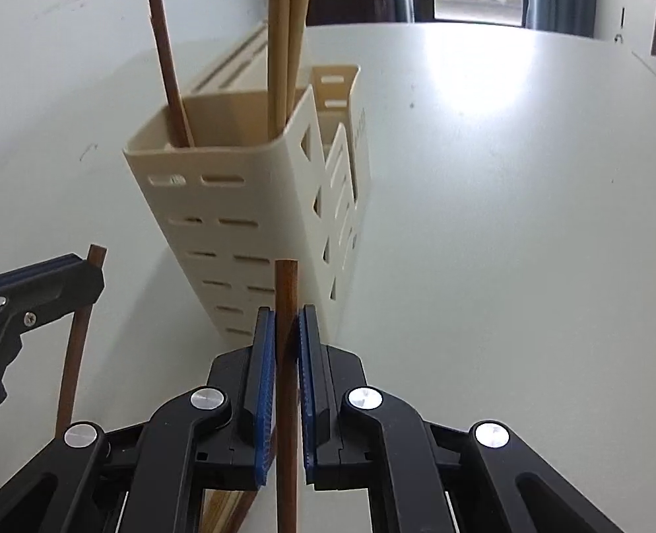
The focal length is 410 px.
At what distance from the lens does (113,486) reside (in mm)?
62

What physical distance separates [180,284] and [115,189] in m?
0.20

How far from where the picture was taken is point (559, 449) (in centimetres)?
20.1

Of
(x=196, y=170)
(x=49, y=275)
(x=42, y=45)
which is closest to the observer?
(x=49, y=275)

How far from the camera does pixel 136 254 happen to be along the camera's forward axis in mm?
347

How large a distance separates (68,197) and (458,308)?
1.496 feet

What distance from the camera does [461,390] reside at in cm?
23.8

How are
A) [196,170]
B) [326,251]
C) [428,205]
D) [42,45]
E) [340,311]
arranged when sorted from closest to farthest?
[196,170] → [326,251] → [340,311] → [428,205] → [42,45]

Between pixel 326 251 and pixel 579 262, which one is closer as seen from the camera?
pixel 326 251

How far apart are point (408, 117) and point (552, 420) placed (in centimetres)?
36.1

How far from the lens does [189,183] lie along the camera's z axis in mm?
165

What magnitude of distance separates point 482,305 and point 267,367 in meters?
0.22

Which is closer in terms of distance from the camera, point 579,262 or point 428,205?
point 579,262

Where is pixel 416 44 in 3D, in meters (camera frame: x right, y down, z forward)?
(0.159, -0.375, 0.613)

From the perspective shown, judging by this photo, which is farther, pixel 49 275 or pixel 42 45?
pixel 42 45

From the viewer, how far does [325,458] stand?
7.1 cm

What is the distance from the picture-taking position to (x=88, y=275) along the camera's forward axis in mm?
139

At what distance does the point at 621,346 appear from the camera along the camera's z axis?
23.3cm

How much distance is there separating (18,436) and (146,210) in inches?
10.20

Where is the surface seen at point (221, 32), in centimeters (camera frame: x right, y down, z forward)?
(-39.0, -87.1, 130.2)

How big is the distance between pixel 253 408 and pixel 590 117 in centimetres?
53.6

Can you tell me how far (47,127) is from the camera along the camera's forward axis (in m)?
0.61

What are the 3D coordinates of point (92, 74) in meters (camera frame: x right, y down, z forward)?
(-0.571, -0.459, 0.785)
